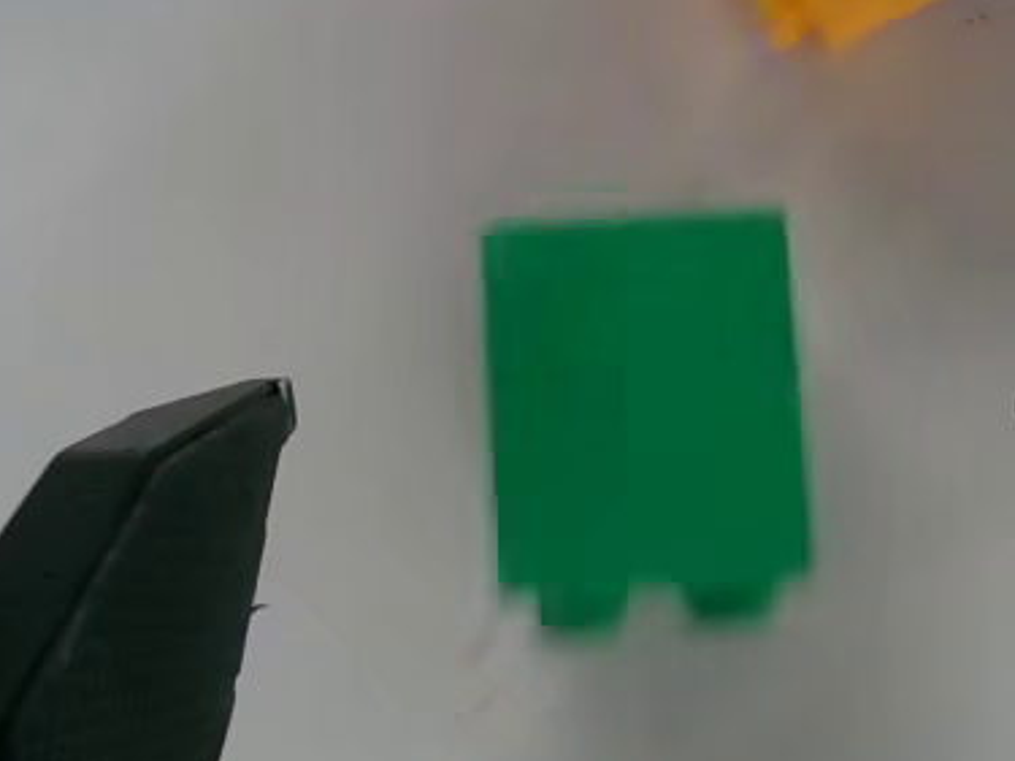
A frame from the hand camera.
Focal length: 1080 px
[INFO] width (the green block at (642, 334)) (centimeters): 3.1
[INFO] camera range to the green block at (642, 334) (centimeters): 10.9
